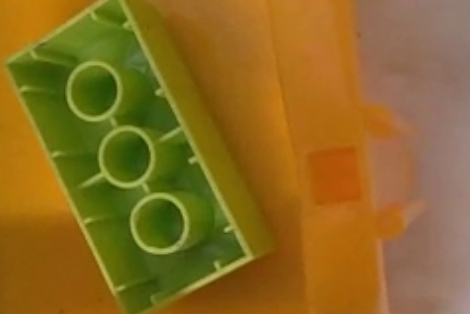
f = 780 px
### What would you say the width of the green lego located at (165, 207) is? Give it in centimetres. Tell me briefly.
The physical width of the green lego located at (165, 207) comes out to 3.5 centimetres.

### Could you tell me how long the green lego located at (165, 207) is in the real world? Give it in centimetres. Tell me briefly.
Measured end to end, the green lego located at (165, 207) is approximately 6.3 centimetres.

